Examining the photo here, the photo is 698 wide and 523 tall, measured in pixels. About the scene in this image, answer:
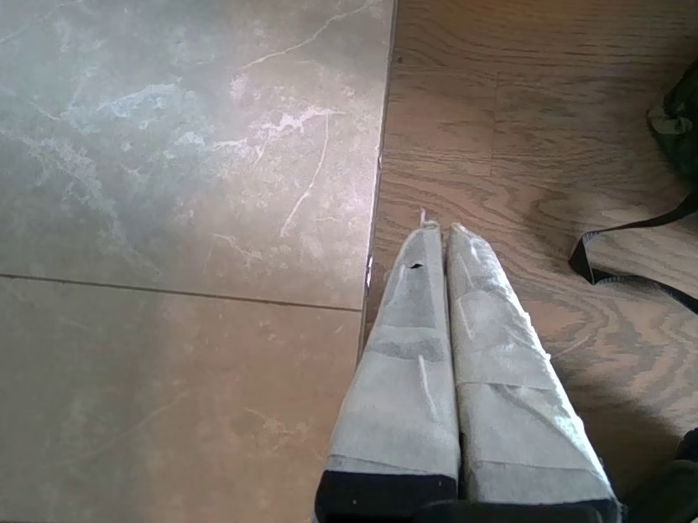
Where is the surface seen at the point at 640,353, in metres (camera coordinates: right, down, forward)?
(0.325, 0.102, 0.563)

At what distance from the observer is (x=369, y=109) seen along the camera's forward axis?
62.0cm

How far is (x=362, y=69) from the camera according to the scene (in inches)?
24.70

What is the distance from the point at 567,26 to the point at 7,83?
2.153 ft

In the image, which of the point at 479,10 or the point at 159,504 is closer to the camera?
the point at 159,504

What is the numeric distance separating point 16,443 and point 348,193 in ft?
1.48

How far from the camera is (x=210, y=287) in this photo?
601mm

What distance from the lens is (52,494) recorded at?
0.59 meters

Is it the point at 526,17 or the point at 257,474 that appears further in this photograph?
the point at 526,17

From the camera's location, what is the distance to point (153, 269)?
60.8cm

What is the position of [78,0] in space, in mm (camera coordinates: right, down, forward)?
(-316, -308, 661)

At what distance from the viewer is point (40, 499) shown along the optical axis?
0.59 m

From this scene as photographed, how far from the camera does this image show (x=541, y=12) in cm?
61.8

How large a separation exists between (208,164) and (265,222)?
9.4 cm

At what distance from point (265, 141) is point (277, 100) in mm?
50

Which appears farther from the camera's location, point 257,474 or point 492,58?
point 492,58

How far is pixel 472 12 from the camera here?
0.62 m

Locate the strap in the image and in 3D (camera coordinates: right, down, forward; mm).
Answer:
[658,283], at (348, 25, 569)
